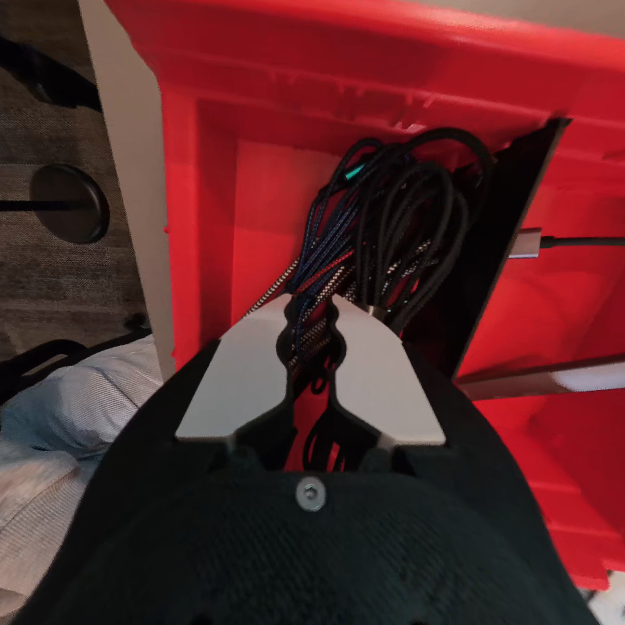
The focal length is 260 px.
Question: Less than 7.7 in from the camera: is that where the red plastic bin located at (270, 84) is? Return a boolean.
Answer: true

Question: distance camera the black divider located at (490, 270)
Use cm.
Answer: The depth is 10.8 cm.

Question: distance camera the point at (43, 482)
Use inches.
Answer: The camera is 9.4 in from the point at (43, 482).

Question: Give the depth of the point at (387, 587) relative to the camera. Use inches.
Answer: About 1.6 in.

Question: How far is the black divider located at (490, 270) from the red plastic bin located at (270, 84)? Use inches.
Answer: Best guess: 4.4 in.

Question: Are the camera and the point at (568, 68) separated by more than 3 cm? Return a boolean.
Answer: true

